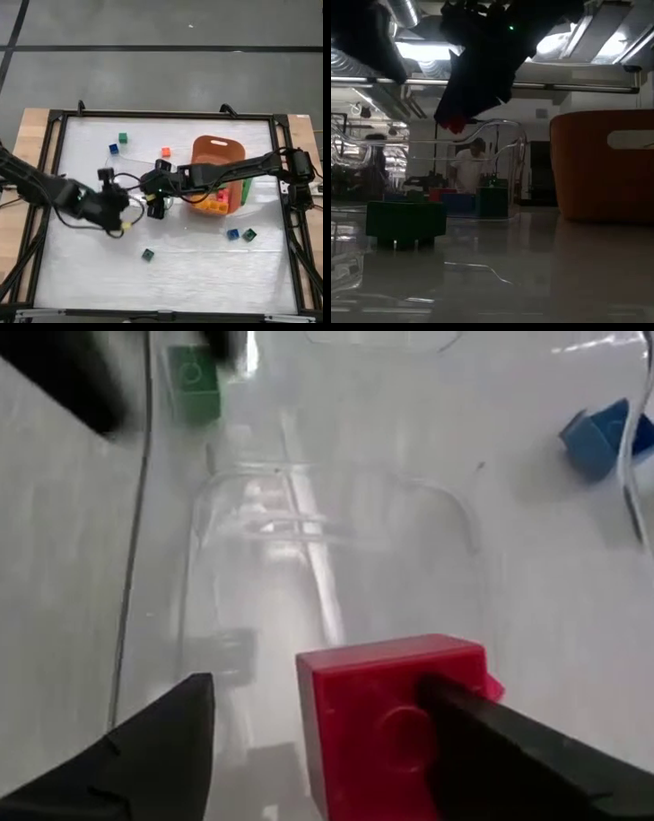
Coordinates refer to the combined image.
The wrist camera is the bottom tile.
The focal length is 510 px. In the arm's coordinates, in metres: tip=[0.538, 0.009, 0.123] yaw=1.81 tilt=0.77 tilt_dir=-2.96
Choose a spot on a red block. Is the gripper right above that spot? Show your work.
Red block: at (394, 733)
Going straight down, the gripper lands at: (311, 703)
Error right in the picture ≈ 0.012 m
Error up in the picture ≈ -0.009 m
Picture right, in the arm's axes = (cos(yaw), sin(yaw)) = (cos(1.81), sin(1.81)) = (-0.237, 0.972)
Picture up, in the arm's axes = (-sin(yaw), cos(yaw)) = (-0.972, -0.237)
Move = error right × picture right + error up × picture up = 0.012 × (-0.237, 0.972) + (-0.009) × (-0.972, -0.237) = (0.006, 0.014) m
Goal = tip + move = (0.538, 0.009) + (0.006, 0.014) = (0.544, 0.023) m
Distance to move = √(0.006² + 0.014²) = 0.015 m
Lined up (within 0.02 m)? 0.015 < 0.02, so yes
